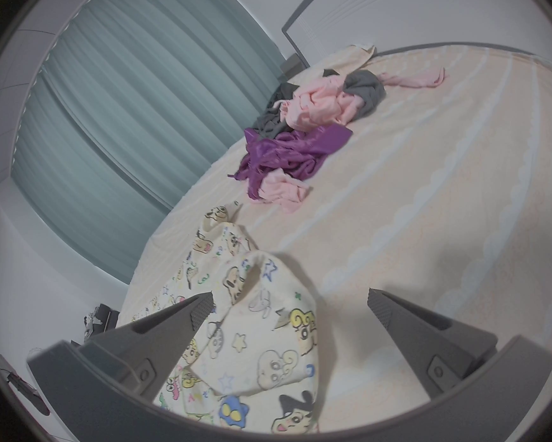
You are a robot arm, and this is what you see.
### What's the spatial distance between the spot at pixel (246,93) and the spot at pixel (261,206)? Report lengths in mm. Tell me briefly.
Just about 1387 millimeters.

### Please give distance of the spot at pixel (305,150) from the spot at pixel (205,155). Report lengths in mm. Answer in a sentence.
They're about 1351 millimeters apart.

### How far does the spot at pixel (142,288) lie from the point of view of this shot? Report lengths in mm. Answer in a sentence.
That's 560 millimeters.

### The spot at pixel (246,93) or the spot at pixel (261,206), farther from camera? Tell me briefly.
The spot at pixel (246,93), I'd say.

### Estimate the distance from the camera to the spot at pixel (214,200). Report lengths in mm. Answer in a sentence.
The spot at pixel (214,200) sits about 513 millimeters away.

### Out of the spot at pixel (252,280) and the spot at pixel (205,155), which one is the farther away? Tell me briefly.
Looks like the spot at pixel (205,155).

